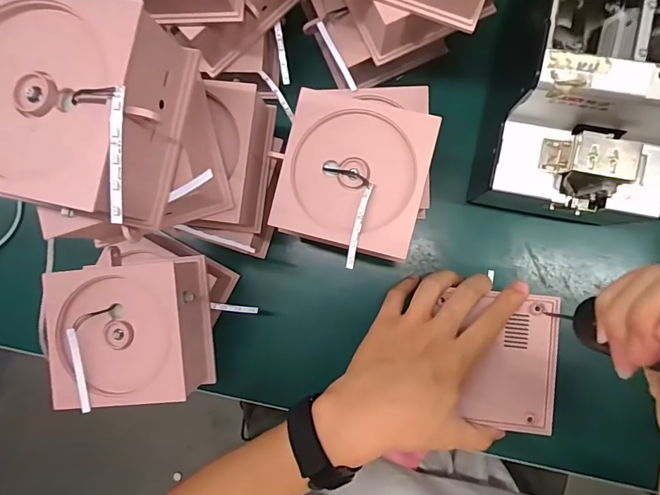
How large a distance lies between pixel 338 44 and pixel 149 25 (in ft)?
0.621

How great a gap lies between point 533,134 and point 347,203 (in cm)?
15.2

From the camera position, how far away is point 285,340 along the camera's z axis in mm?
449

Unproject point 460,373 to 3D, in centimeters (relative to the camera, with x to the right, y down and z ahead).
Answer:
(9.6, 9.3, 32.0)

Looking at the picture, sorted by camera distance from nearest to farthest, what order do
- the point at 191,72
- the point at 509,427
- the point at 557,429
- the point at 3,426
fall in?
the point at 191,72, the point at 509,427, the point at 557,429, the point at 3,426

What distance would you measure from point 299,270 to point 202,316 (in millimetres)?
129

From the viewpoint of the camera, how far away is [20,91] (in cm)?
21.6

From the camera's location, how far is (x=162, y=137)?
0.245 meters

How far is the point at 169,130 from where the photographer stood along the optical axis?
248mm

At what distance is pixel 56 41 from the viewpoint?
0.712 ft

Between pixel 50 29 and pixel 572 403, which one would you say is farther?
pixel 572 403

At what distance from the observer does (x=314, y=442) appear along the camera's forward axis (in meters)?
0.314

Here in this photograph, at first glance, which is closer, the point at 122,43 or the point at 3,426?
the point at 122,43

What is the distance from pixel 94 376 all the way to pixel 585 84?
39.2 centimetres

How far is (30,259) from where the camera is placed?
49.6 cm

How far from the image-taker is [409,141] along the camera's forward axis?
0.307 metres

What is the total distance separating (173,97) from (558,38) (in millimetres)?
318

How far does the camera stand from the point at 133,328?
0.324 metres

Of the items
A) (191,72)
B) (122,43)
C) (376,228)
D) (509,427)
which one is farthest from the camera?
(509,427)

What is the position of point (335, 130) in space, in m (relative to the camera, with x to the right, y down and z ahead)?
(0.004, -0.086, 0.317)

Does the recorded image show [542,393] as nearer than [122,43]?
No

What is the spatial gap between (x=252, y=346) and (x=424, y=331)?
0.613 feet

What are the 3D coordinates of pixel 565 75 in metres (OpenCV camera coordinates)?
(0.145, -0.106, 0.266)
